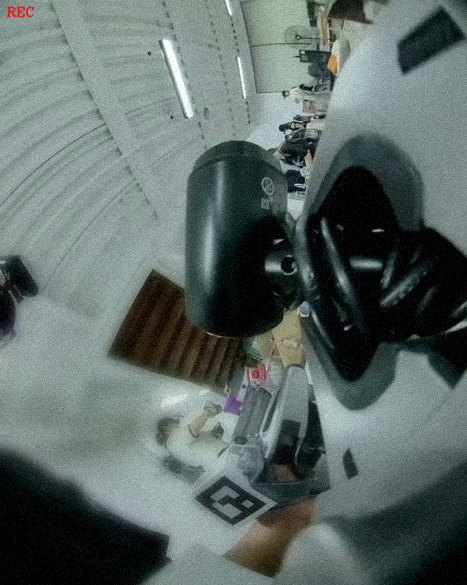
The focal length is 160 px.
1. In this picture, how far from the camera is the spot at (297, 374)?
Around 0.18 m
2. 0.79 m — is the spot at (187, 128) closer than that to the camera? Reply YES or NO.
NO
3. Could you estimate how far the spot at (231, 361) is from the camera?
Around 3.20 m
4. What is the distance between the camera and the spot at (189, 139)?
Around 2.05 m
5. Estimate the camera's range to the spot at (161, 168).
Around 1.81 m
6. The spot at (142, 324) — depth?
Around 2.06 m
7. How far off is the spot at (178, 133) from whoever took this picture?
Around 1.79 m
